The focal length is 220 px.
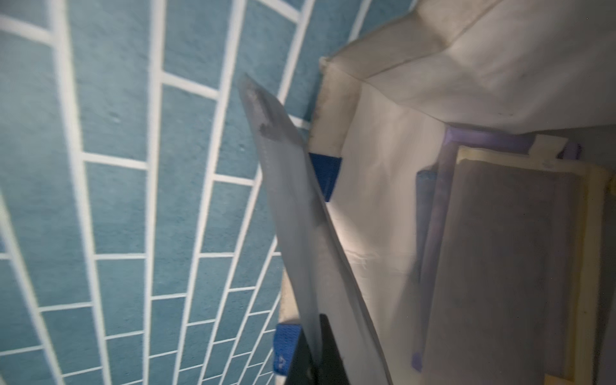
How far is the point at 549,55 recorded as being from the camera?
112mm

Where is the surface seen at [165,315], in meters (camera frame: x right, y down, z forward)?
(-0.170, 0.127, 0.253)

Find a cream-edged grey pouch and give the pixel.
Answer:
[500,266]

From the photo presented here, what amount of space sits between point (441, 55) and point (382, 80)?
0.133 ft

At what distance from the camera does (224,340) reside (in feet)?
1.097

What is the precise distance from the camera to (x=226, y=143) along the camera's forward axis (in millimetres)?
172

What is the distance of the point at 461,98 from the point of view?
6.01 inches

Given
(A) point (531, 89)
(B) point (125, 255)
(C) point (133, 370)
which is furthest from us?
(C) point (133, 370)

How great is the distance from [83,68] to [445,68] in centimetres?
20.3

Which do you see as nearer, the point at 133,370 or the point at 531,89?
the point at 531,89

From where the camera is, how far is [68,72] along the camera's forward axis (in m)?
0.119

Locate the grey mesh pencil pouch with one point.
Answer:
(293,199)

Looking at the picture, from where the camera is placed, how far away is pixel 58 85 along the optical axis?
4.74 inches

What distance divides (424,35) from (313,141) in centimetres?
8.7

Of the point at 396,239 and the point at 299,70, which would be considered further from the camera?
the point at 396,239

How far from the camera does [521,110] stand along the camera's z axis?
6.19 inches

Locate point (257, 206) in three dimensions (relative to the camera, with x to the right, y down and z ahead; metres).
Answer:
(-0.053, 0.008, 0.217)

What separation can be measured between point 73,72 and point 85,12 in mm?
30

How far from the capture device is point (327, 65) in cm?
14.3
